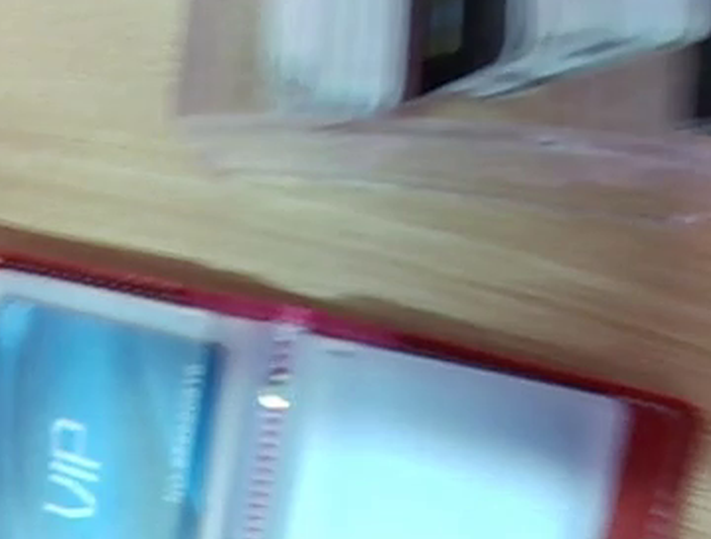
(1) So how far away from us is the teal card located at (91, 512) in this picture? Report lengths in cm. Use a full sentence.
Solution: Measured from the camera, the teal card located at (91, 512) is 15.9 cm away.
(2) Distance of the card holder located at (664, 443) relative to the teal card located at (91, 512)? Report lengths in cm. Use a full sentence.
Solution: The estimated distance from the card holder located at (664, 443) to the teal card located at (91, 512) is 11.3 cm.
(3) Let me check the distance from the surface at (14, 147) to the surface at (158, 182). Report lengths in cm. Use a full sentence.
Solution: The actual distance between the surface at (14, 147) and the surface at (158, 182) is close to 3.9 cm.
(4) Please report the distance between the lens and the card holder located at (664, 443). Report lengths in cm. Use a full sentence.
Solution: The distance from the camera to the card holder located at (664, 443) comes out to 13.5 cm.
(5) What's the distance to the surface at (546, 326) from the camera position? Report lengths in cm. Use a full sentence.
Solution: Relative to the camera, the surface at (546, 326) sits at a depth of 14.6 cm.
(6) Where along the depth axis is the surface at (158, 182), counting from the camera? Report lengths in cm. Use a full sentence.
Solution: The estimated depth of the surface at (158, 182) from the camera is 16.6 cm.
